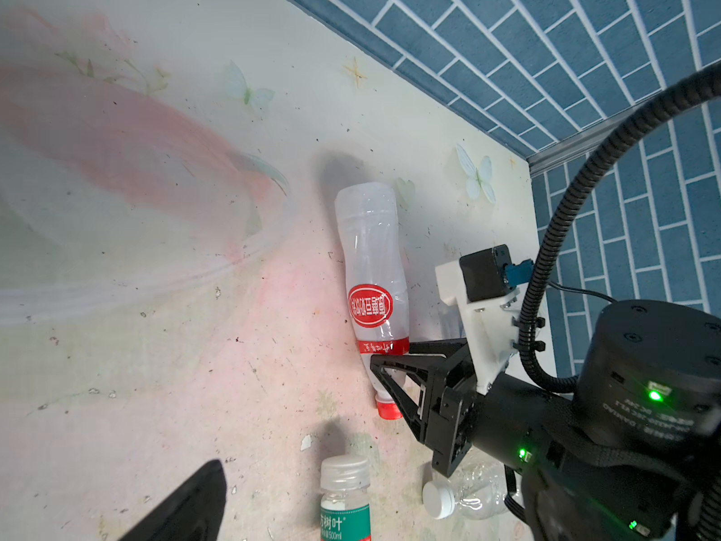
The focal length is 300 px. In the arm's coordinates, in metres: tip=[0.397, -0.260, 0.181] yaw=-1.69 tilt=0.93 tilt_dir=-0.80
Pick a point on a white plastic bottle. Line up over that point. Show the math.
White plastic bottle: at (371, 262)
Spot straight below the gripper: (217, 410)
Error right in the picture ≈ 0.096 m
Error up in the picture ≈ 0.109 m
Picture right, in the arm's axes = (cos(yaw), sin(yaw)) = (cos(-1.69), sin(-1.69)) = (-0.119, -0.993)
Picture up, in the arm's axes = (-sin(yaw), cos(yaw)) = (0.993, -0.119)
Move = error right × picture right + error up × picture up = 0.096 × (-0.119, -0.993) + 0.109 × (0.993, -0.119) = (0.097, -0.108) m
Target = tip + move = (0.397, -0.260) + (0.097, -0.108) = (0.494, -0.368) m
Length of the move = √(0.097² + (-0.108)²) = 0.145 m
Lined up before moving (within 0.02 m)? 0.145 ≥ 0.02, so no
